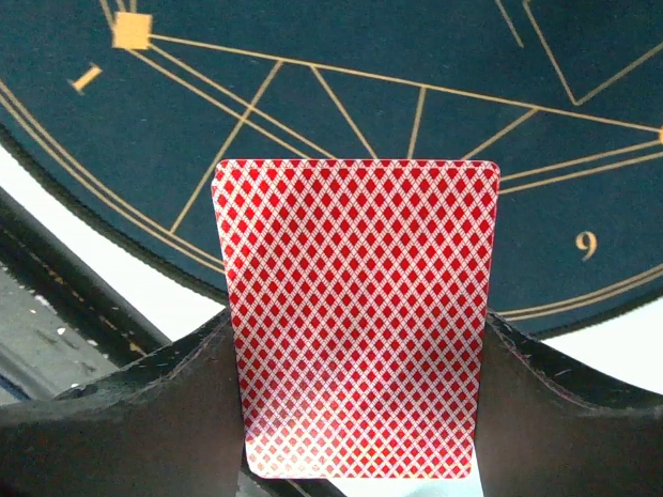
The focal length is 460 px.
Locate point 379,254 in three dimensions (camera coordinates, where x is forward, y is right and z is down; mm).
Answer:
(106, 11, 1)

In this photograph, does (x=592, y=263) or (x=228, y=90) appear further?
(x=592, y=263)

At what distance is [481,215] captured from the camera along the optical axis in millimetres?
102

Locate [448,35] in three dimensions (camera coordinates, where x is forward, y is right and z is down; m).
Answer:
(0.224, 0.058, -0.105)

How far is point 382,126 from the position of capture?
23.8 centimetres

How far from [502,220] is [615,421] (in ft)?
0.716

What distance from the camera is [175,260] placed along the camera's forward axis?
0.262 m

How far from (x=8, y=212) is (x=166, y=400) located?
247 mm

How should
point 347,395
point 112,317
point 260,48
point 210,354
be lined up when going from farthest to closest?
point 112,317 > point 260,48 > point 347,395 > point 210,354

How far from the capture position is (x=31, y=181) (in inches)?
9.94

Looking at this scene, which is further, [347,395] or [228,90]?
[228,90]

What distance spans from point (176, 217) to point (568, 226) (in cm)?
21.9

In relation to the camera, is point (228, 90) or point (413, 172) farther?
point (228, 90)

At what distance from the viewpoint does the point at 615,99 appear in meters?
0.233

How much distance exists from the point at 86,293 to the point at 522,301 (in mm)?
263

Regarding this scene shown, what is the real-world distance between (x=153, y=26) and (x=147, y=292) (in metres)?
0.142

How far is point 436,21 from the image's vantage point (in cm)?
22.1

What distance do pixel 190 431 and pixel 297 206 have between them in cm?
5.0

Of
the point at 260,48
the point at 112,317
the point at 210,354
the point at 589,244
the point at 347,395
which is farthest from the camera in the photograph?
the point at 112,317

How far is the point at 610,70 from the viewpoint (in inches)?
8.99

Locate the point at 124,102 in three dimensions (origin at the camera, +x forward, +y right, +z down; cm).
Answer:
(23.4, -10.2, -7.3)

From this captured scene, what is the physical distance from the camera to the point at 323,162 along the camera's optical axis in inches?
3.97

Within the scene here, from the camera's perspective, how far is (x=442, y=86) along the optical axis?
231mm
